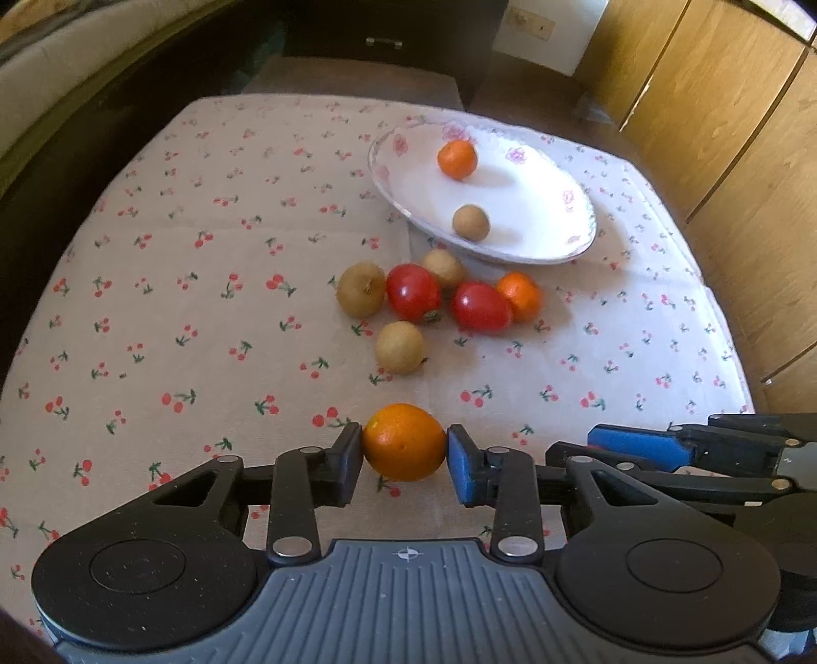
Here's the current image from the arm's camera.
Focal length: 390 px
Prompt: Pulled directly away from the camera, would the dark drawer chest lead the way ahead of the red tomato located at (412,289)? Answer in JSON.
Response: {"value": "yes"}

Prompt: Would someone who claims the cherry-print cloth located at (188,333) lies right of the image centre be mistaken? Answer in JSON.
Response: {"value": "yes"}

